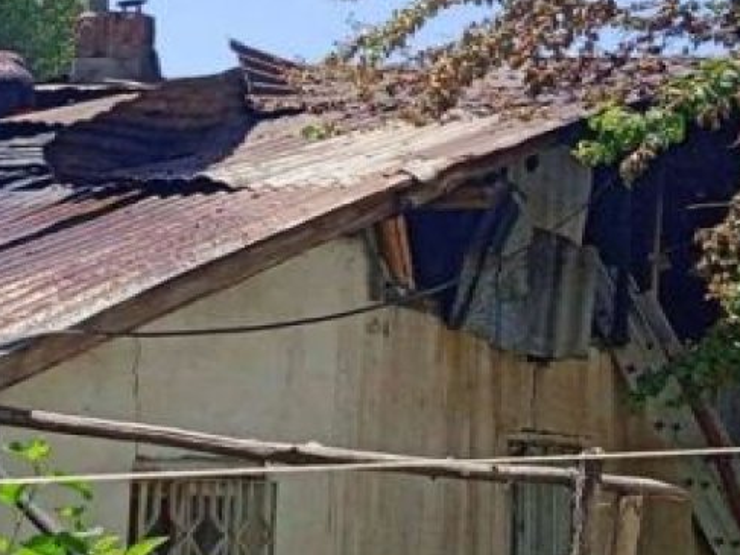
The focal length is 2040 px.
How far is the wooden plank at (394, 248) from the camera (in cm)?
946.9
